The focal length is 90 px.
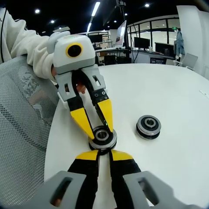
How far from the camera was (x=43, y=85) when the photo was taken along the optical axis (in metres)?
0.239

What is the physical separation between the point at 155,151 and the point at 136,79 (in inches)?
11.24

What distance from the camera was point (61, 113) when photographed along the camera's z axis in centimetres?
20.4

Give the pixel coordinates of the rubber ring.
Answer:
(111,142)

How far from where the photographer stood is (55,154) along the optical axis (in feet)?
0.387

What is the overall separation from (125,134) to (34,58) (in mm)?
311

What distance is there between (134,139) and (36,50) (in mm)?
340

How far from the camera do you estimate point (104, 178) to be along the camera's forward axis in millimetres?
89

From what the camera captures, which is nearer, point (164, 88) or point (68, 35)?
point (68, 35)

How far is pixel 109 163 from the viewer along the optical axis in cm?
9.8

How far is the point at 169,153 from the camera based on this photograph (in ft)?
0.332

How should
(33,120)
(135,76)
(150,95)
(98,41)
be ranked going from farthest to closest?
(98,41)
(135,76)
(150,95)
(33,120)

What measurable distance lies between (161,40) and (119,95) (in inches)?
158.40

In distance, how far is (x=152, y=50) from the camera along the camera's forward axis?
1.865 metres

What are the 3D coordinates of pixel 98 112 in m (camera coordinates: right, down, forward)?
(-0.010, 0.012, 0.140)

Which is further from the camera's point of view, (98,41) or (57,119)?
(98,41)

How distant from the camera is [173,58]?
1583 millimetres

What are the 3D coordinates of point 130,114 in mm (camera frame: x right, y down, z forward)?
(53, 20, 181)
